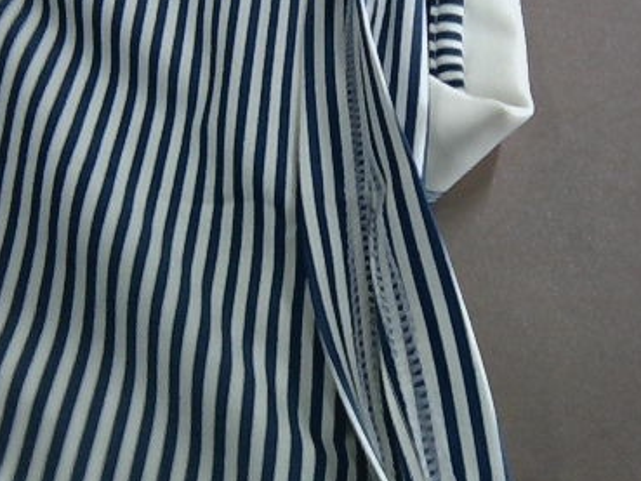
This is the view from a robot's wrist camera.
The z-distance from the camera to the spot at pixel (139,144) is 23.2 cm.
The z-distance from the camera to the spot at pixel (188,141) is 23.5 cm.
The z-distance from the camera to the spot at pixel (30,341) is 20.6 cm.
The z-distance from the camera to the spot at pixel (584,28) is 27.0 cm.
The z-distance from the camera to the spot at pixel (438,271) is 19.3 cm.
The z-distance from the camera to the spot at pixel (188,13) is 25.3 cm.
